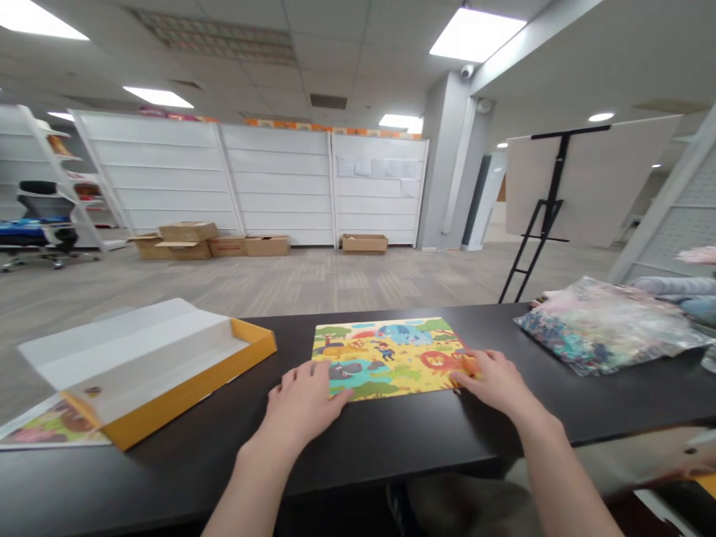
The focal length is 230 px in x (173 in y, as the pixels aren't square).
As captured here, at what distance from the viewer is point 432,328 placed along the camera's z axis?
516 mm

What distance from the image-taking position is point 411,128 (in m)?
3.547

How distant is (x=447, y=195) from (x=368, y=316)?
7.689ft

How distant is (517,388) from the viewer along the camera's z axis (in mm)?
279

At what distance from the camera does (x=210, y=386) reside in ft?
1.185

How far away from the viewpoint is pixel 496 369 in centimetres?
31.1

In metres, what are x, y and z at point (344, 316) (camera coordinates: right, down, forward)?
(-0.091, 0.449, 1.639)

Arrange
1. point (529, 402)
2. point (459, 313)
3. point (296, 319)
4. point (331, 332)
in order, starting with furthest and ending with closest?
point (296, 319) > point (459, 313) > point (331, 332) > point (529, 402)

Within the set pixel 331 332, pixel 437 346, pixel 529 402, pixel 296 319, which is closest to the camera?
pixel 529 402

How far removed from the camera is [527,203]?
1090 millimetres

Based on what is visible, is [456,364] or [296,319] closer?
[456,364]

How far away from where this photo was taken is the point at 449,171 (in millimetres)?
2673

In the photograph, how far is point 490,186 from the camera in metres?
2.882

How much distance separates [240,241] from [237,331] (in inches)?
110.78

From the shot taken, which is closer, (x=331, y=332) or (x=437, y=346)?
(x=437, y=346)

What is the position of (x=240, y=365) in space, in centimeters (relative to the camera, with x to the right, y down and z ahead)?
(-19.1, 21.0, 39.7)

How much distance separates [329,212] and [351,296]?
5.718 ft

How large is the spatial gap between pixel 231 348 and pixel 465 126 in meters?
3.265

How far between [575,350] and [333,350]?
463 mm

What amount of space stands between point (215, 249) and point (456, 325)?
9.547 ft

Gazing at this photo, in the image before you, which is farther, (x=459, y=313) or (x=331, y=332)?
(x=459, y=313)

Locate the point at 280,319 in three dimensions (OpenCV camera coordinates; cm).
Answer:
(-50.7, 45.3, 159.2)

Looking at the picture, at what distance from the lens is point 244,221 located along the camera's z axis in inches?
122.11
